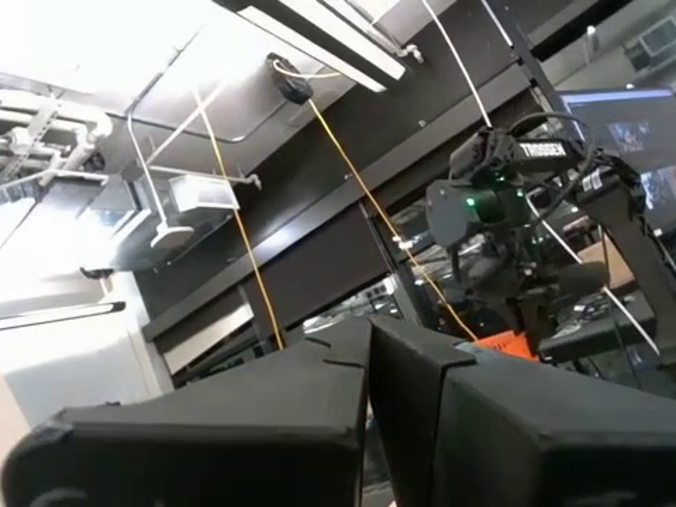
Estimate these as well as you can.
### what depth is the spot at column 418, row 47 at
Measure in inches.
101.9 in, roughly.

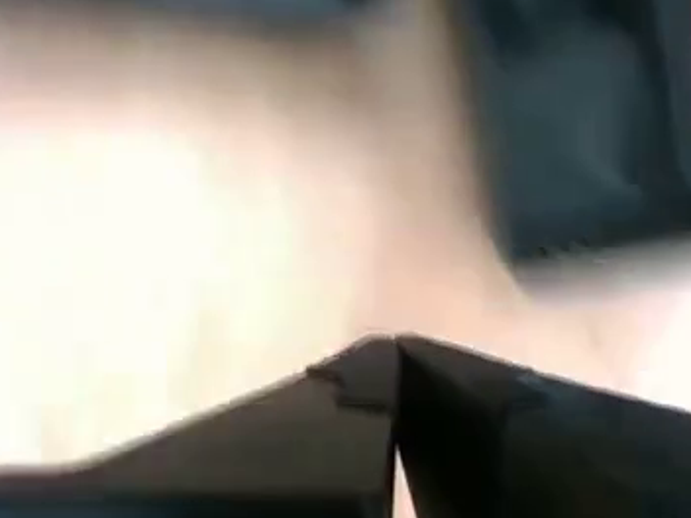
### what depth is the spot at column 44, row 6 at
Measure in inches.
10.3 in, roughly.

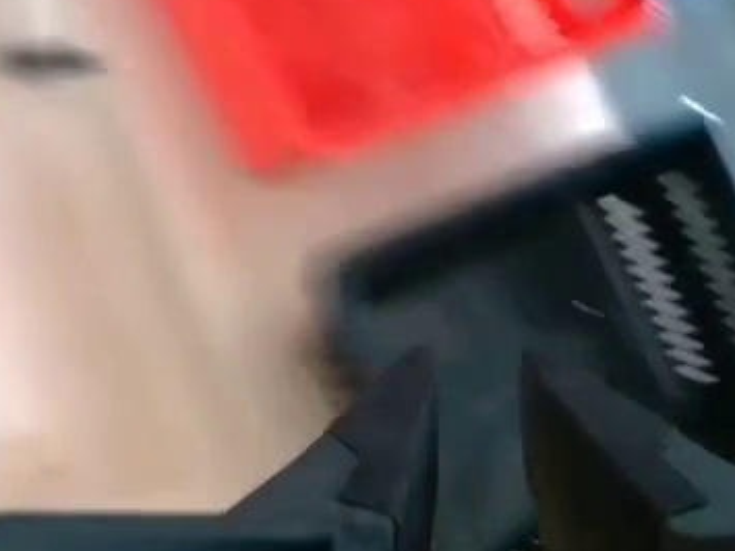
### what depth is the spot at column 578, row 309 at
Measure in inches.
16.8 in, roughly.

